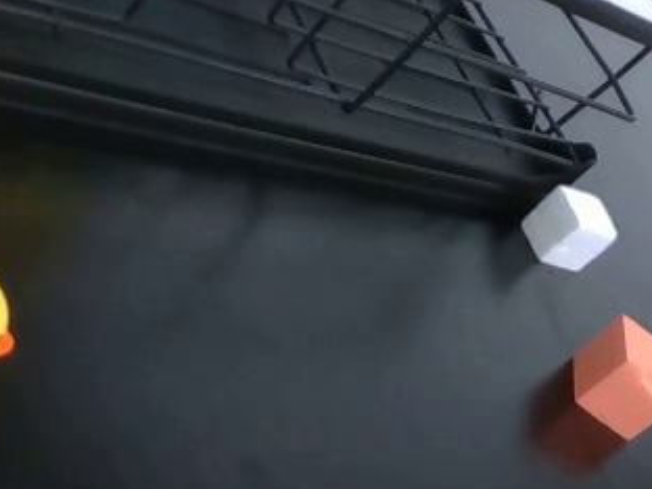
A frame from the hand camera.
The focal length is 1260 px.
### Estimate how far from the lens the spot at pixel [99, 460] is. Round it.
15 inches

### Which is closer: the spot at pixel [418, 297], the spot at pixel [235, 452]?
the spot at pixel [235, 452]

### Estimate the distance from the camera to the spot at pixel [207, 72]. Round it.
21 inches

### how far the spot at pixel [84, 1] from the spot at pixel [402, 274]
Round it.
7 inches

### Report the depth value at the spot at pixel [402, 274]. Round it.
22 inches

